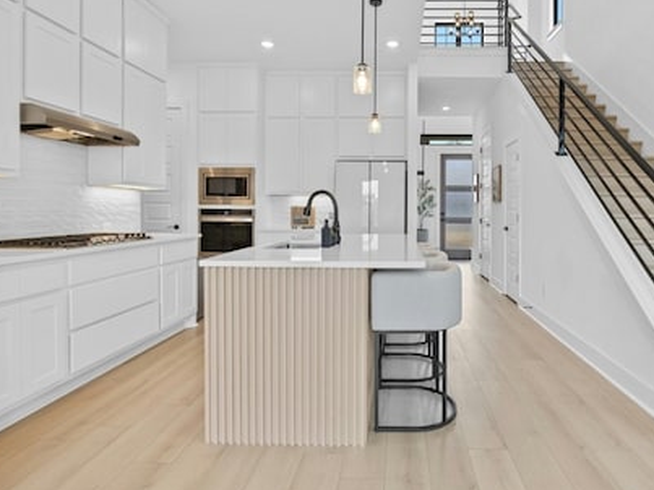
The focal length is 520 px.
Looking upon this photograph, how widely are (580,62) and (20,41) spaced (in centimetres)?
608

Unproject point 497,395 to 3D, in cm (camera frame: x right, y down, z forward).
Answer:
(103, 89, 308)

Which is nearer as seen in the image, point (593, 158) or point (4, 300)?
point (4, 300)

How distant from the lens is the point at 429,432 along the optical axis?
103 inches

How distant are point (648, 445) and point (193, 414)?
231cm

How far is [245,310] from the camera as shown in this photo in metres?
2.55

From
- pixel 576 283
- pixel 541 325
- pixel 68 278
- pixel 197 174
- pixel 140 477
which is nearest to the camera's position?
pixel 140 477

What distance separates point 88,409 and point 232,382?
103 cm

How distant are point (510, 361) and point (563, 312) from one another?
2.64ft

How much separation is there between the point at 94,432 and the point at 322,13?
11.7ft

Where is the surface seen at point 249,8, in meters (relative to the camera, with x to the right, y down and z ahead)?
(-0.66, -2.03, 4.38)

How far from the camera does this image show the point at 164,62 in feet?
15.6

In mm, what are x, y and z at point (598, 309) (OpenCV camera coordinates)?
(1891, 447, 3469)

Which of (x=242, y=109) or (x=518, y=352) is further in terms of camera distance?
(x=242, y=109)

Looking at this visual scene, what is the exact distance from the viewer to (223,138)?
607cm

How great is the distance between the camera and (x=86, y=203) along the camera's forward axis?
4260mm

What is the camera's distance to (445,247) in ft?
36.2

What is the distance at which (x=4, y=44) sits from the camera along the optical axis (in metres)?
2.96

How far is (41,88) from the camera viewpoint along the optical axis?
127 inches

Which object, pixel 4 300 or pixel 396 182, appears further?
pixel 396 182

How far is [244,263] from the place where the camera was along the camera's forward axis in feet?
7.92

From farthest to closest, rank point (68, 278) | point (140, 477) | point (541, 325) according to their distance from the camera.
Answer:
point (541, 325) → point (68, 278) → point (140, 477)

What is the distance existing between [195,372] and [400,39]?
3591mm
